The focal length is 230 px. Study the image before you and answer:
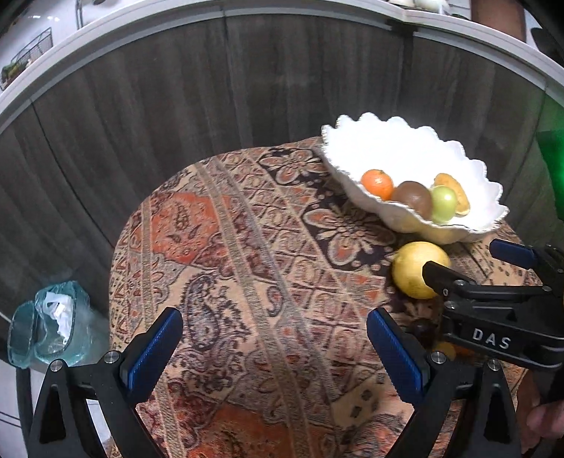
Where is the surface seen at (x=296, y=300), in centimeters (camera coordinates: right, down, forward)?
(1.4, 6.6, 20.3)

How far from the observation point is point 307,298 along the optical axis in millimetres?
205

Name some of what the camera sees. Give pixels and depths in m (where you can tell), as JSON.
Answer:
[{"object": "yellow lemon", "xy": [413, 267], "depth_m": 0.175}, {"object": "dark wood-grain cabinet wall", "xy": [203, 85], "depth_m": 0.349}, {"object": "white scalloped bowl", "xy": [382, 148], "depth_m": 0.355}, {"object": "pale blue plastic bag", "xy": [54, 323]}]

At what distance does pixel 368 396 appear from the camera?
137 mm

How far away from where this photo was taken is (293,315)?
192mm

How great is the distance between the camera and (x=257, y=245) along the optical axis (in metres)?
0.248

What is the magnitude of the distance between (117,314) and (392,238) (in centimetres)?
32.8

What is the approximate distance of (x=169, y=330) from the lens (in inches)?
3.46

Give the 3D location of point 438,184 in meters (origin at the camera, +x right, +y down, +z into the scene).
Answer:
(0.230, -0.070, 0.277)

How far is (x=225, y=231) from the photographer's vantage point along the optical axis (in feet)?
0.867

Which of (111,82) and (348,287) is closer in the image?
(348,287)

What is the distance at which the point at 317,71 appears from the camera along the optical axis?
40.6cm

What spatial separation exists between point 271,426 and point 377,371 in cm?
9.6

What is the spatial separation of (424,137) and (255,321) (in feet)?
1.357

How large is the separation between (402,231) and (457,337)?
0.151 metres

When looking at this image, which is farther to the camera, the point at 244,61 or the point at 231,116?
the point at 231,116

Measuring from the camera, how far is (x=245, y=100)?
406mm

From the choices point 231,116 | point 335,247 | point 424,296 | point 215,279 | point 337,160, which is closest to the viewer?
point 424,296
